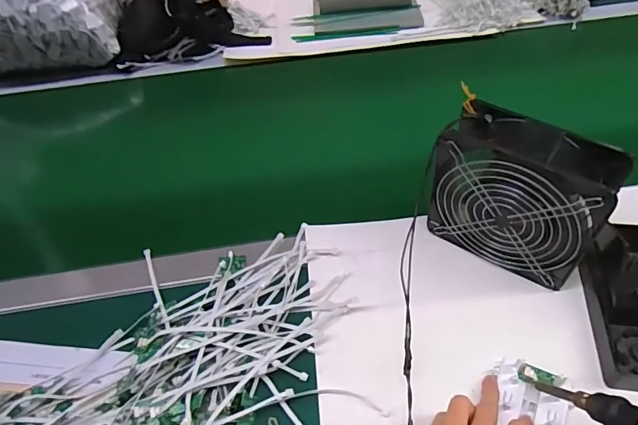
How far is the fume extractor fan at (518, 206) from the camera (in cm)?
42.8
